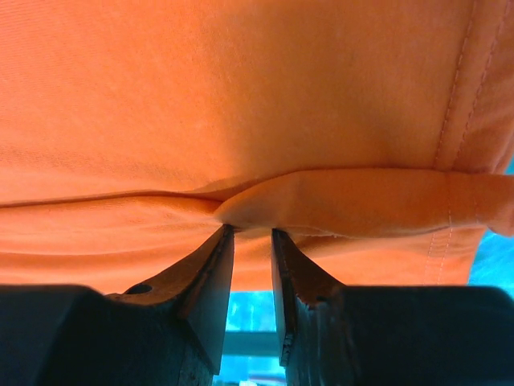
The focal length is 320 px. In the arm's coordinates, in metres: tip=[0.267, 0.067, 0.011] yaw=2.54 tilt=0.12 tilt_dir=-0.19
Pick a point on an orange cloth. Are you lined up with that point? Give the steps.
Orange cloth: pixel (348, 125)
Spot straight below the gripper: (252, 230)
Error right in the image: about 0.033 m
Error up in the image: about 0.061 m
Image right, in the arm's axes = (cos(yaw), sin(yaw)) = (cos(2.54), sin(2.54)) = (-0.824, 0.566)
Image up, in the arm's axes = (-sin(yaw), cos(yaw)) = (-0.566, -0.824)
Move = error right * image right + error up * image up = 0.033 * (-0.824, 0.566) + 0.061 * (-0.566, -0.824) = (-0.062, -0.032) m
Target = tip + move = (0.267, 0.067) + (-0.062, -0.032) = (0.205, 0.035) m
Length of the move = sqrt((-0.062)^2 + (-0.032)^2) = 0.070 m
Lined up (within 0.02 m)? 0.070 >= 0.02, so no
